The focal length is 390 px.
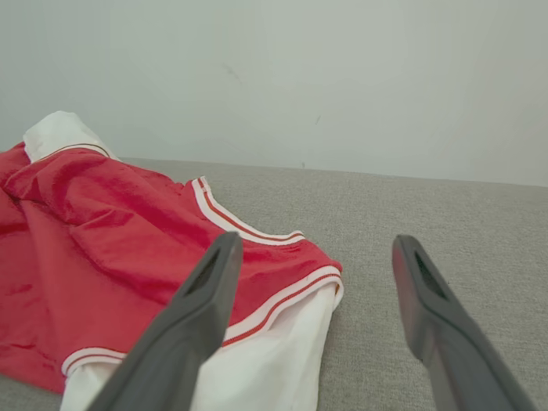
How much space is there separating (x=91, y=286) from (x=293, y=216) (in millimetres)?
168

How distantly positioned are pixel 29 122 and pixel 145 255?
2.478ft

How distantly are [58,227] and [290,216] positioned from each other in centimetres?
18.2

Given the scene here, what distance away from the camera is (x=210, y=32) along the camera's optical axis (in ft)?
2.208

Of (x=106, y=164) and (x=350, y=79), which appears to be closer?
(x=106, y=164)

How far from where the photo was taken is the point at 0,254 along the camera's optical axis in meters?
0.305

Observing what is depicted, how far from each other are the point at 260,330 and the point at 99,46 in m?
0.707

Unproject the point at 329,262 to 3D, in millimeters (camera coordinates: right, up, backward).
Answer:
(32, -33, -223)

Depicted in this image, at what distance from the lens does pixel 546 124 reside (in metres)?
0.611

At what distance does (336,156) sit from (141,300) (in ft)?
1.774

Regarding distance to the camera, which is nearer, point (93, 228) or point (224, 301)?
point (224, 301)

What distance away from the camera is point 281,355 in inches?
7.52

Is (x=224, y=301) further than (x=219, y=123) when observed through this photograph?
No

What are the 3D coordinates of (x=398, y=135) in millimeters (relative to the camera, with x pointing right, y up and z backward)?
(227, 129, -683)

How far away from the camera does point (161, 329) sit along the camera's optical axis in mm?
80

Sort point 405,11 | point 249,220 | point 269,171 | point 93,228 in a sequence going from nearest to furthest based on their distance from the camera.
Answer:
point 93,228, point 249,220, point 269,171, point 405,11

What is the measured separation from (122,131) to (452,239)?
2.300 ft

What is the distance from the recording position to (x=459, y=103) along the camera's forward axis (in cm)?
63.0

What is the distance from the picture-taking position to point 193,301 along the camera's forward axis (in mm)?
87

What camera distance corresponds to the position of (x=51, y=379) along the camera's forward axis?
0.223 meters

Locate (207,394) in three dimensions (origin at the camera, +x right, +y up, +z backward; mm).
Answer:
(-31, -89, -189)

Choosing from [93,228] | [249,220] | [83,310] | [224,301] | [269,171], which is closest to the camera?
[224,301]

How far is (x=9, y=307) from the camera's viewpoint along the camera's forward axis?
0.257 meters
